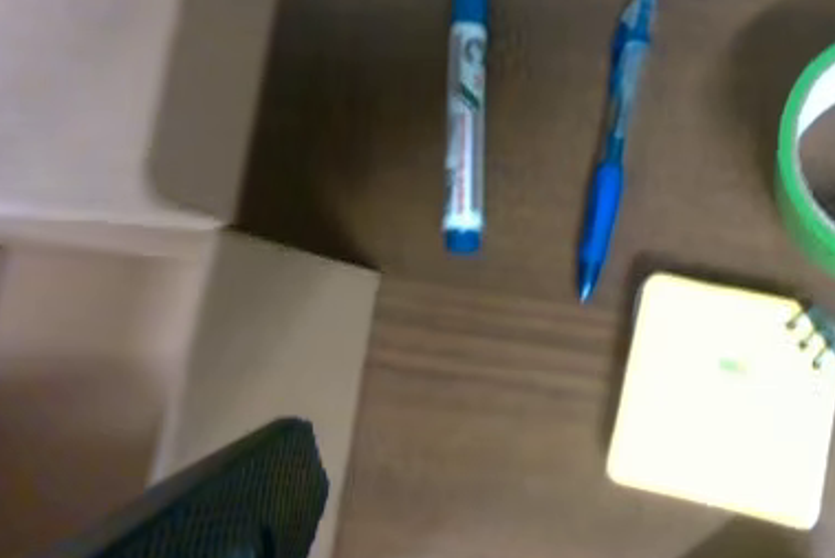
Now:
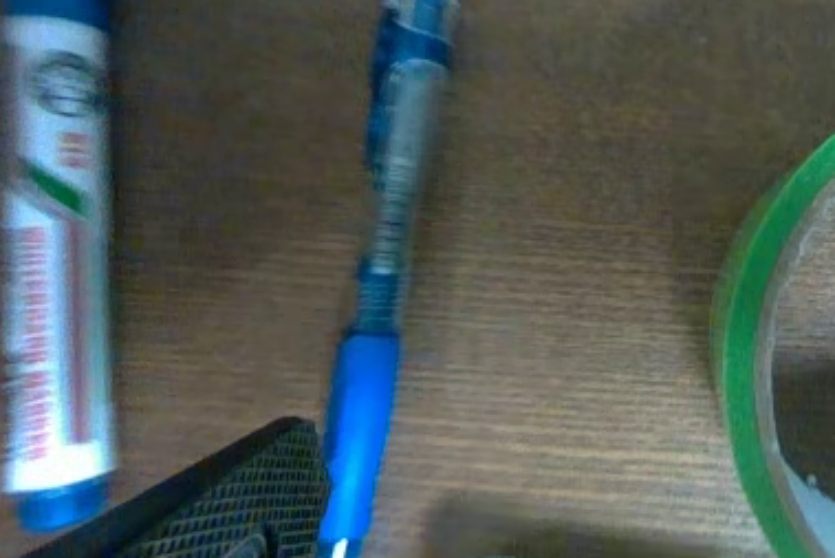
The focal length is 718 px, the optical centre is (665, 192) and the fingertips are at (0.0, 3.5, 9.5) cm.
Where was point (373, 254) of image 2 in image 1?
[615, 127]
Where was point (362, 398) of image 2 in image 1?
[606, 195]
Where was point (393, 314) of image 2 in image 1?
[622, 157]
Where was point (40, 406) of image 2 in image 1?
[461, 193]
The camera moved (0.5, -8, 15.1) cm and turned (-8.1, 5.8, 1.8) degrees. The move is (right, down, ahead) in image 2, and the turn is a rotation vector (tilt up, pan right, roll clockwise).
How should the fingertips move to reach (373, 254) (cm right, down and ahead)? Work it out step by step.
Same point in image 1: (615, 127)
Lens distortion: small
Corrected for the turn = (615, 127) rotated by (8.1, -5.8, -1.8) degrees = (535, 24)
Parallax in y = 24 - 254 = -230 px
Pixels from centre = 24 - 192 = -168 px
Depth = (focal length * move down - pixels from centre * move ahead) / parallax = (718 * (-8) - (-168) * 15.1) / (-230) = (-5744 - (-2536.8)) / (-230) = -3207.2 / (-230) = 13.9 cm
Right of the camera = (x - centre x) * depth / focal length = (373 - 665) * 13.9 / 718 = -5.7 cm
Down from the camera = (y - centre y) * depth / focal length = (254 - 192) * 13.9 / 718 = 1.2 cm
From the fingertips = (right, down, depth) - fingertips = (-5.7, 1.2, 13.9) - (0.0, 3.5, 9.5) = (-5.7, -2.3, 4.4) cm
Would closing now pinch that exact spot? no
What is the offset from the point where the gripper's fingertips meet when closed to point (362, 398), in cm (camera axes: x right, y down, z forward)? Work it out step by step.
Same point in image 1: (606, 195)
Lens distortion: small
Corrected for the turn = (606, 195) rotated by (8.1, -5.8, -1.8) degrees = (529, 95)
Parallax in y = 95 - 398 = -303 px
Pixels from centre = 95 - 192 = -97 px
Depth = (focal length * move down - pixels from centre * move ahead) / parallax = (718 * (-8) - (-97) * 15.1) / (-303) = (-5744 - (-1464.7)) / (-303) = -4279.3 / (-303) = 14.1 cm
Right of the camera = (x - centre x) * depth / focal length = (362 - 665) * 14.1 / 718 = -6.0 cm
Down from the camera = (y - centre y) * depth / focal length = (398 - 192) * 14.1 / 718 = 4.0 cm
From the fingertips = (right, down, depth) - fingertips = (-6.0, 4.0, 14.1) - (0.0, 3.5, 9.5) = (-6.0, 0.5, 4.6) cm
Would closing now pinch that exact spot? no
